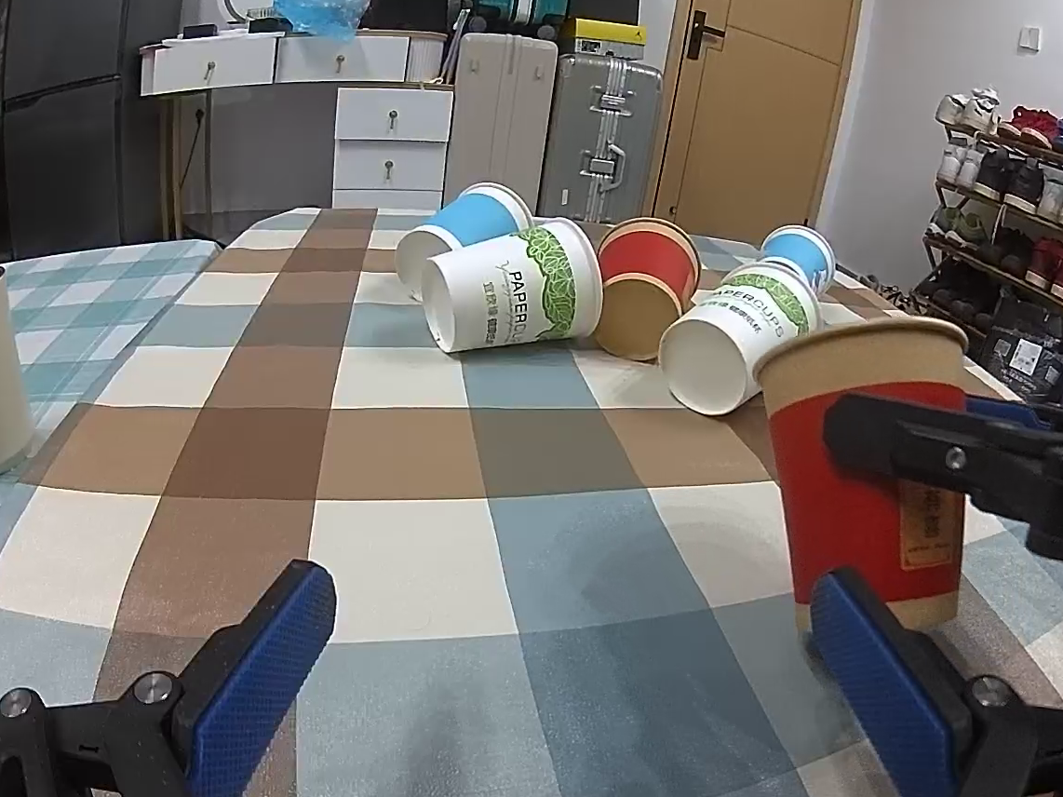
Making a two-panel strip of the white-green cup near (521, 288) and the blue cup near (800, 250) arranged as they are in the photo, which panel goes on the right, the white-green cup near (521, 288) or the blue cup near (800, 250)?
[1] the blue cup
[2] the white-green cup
[1]
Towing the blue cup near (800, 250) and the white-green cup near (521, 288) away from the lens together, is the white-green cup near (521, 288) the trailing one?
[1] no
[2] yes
[2]
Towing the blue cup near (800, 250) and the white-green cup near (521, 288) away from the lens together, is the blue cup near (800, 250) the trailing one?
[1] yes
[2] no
[2]
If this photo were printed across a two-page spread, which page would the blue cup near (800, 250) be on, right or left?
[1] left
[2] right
[2]
